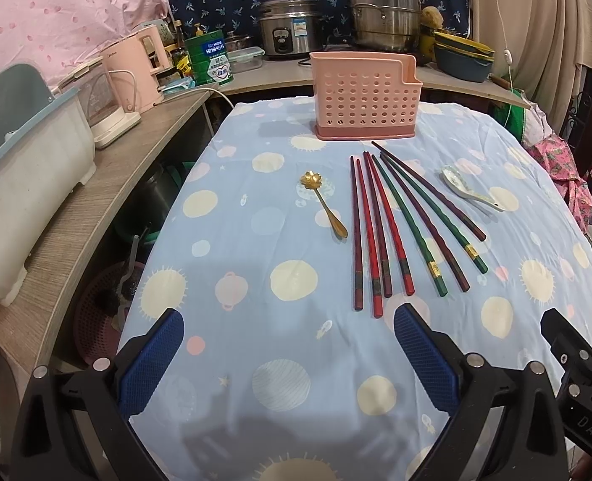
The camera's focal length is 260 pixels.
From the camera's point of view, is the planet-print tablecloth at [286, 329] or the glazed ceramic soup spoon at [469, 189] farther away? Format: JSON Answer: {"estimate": "glazed ceramic soup spoon"}
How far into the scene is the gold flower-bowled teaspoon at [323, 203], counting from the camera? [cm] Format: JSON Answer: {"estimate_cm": 32.0}
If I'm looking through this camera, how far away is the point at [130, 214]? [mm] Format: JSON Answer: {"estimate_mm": 598}
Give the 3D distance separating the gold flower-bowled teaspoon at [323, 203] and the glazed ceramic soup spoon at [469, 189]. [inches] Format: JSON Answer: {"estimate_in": 8.7}
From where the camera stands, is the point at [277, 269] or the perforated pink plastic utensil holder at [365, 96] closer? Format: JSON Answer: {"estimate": "point at [277, 269]"}
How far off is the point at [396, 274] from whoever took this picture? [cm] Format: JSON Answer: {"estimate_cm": 24.9}
